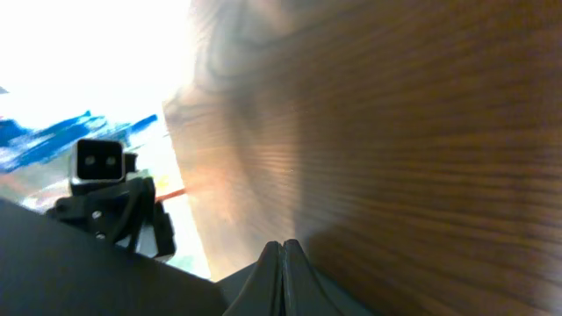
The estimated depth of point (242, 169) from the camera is 38.2 cm.
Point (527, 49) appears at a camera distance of 9.8 cm.
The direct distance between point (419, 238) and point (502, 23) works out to 11.1 cm.
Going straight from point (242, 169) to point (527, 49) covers 31.9 cm.
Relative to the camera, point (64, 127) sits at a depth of 106.9 cm.
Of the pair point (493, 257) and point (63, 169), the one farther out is point (63, 169).
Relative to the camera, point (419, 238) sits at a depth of 16.1 cm.
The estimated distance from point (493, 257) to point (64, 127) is 131.7 cm.
